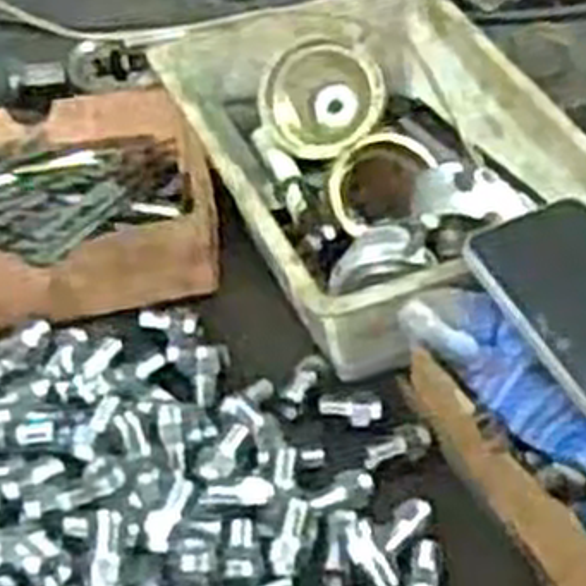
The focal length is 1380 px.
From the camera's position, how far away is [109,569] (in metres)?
0.533

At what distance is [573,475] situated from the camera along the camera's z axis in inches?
23.13

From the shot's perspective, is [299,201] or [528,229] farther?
[299,201]

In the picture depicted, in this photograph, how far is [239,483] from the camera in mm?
574

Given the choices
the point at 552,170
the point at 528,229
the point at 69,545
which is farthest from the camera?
the point at 552,170

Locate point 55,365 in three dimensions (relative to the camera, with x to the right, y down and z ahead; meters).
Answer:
(-0.109, 0.033, 0.655)

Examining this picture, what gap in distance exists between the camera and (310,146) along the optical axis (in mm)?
778

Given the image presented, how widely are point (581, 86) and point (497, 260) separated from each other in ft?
0.862

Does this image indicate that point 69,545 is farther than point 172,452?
No

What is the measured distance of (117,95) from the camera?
0.782m

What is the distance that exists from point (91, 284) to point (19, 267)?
0.043m

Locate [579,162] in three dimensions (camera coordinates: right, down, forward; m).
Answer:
(0.143, -0.065, 0.676)

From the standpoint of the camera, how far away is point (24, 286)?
2.270ft

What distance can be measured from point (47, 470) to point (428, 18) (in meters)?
0.353

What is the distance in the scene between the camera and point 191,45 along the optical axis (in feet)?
2.531

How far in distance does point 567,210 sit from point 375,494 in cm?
14.9

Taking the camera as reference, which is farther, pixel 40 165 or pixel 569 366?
pixel 40 165

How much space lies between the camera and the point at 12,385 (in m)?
0.636

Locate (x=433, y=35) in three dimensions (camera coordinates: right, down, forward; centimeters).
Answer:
(8.0, -14.7, 77.9)

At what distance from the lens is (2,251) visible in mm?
702

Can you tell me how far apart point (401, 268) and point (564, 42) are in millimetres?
275

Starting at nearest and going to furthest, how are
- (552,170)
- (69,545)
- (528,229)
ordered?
1. (69,545)
2. (528,229)
3. (552,170)

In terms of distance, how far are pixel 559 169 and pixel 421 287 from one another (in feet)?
0.432
